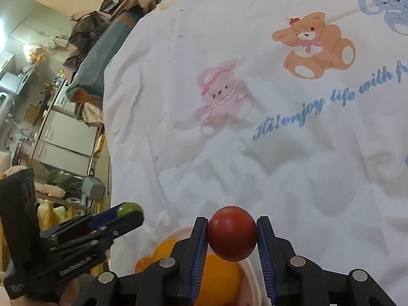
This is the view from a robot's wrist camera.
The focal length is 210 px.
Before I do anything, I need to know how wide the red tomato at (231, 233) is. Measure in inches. 1.2 inches or so.
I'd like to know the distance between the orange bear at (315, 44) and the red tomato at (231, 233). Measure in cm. Roughly 26.7 centimetres in a straight line.
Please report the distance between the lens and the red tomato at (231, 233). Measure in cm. The camera is 10.8 centimetres from the red tomato at (231, 233).
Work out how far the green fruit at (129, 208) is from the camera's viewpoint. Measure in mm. Close to 216 millimetres.
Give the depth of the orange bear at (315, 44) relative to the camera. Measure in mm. Close to 232 millimetres.
